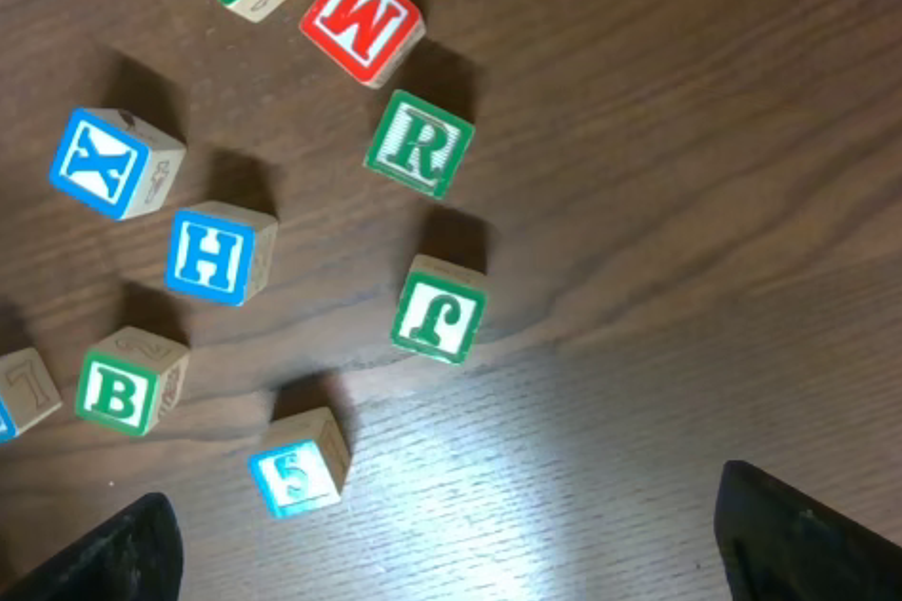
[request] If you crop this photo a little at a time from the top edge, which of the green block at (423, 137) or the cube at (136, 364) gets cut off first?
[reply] the green block
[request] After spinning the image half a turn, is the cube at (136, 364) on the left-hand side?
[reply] no
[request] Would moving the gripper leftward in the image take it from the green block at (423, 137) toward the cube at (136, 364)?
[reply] yes
